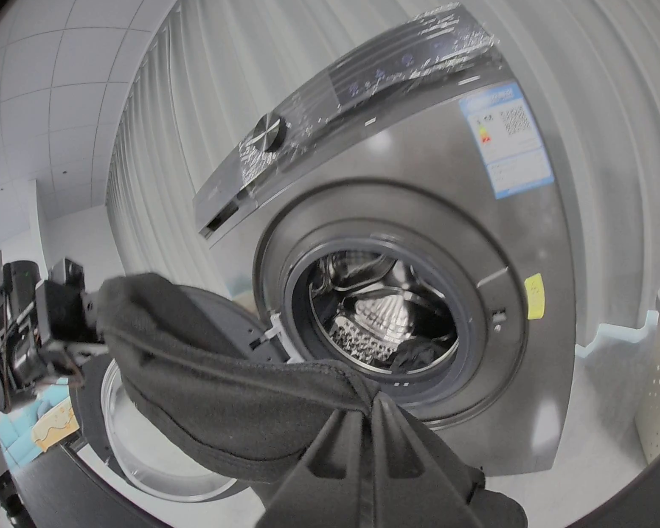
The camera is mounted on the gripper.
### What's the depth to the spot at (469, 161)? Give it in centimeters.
about 18.6 centimeters

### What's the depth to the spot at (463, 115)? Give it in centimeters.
about 17.4 centimeters

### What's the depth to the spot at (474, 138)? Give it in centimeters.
about 17.6 centimeters

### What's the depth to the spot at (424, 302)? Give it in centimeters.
about 55.7 centimeters

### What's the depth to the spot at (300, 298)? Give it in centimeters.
about 42.2 centimeters

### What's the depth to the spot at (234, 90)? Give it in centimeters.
about 81.8 centimeters

